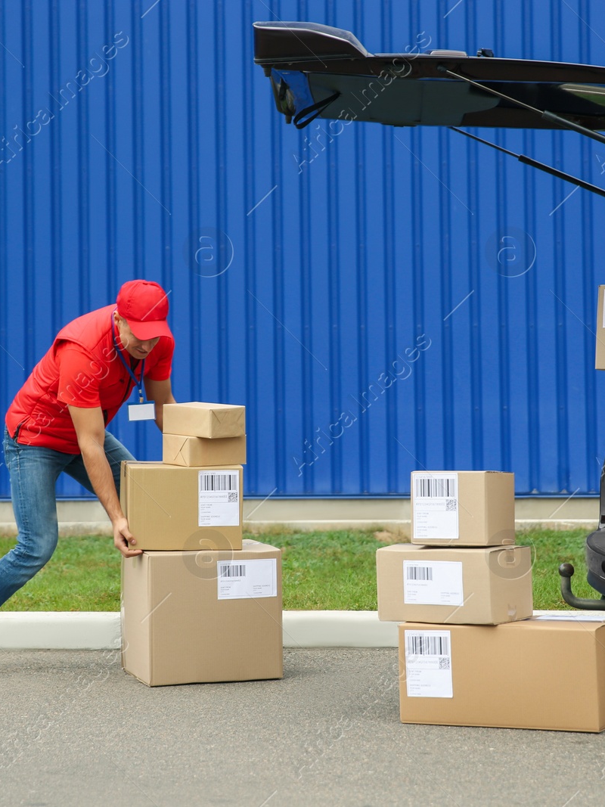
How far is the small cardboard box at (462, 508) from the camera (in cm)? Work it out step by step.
Edge pixels: (411, 508), (514, 508)
Physical span ≈ 36.4 cm
Span in the image = 514 − 411 = 103 px
Focal length ≈ 1090 px
Distance = focal length × physical span / span in the image = 1090 × 36.4 / 103 = 385.2 cm
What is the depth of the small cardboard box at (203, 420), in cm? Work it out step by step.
Edge pixels: (162, 417), (245, 423)
Physical span ≈ 34.5 cm
Span in the image = √((245 − 162)² + (423 − 417)²) = 83 px
Distance = focal length × physical span / span in the image = 1090 × 34.5 / 83 = 453.1 cm
